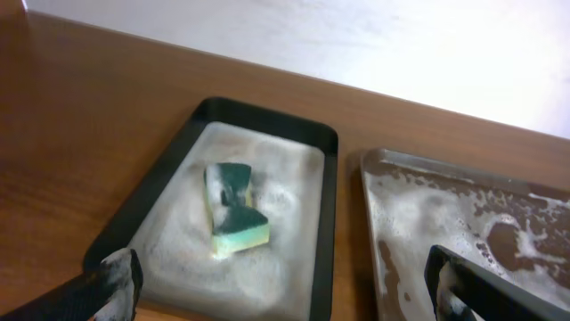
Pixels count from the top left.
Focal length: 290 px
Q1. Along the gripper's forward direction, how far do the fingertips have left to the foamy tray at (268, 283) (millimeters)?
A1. 115 millimetres

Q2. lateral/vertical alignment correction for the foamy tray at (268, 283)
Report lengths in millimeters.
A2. 15 millimetres left and 142 millimetres down

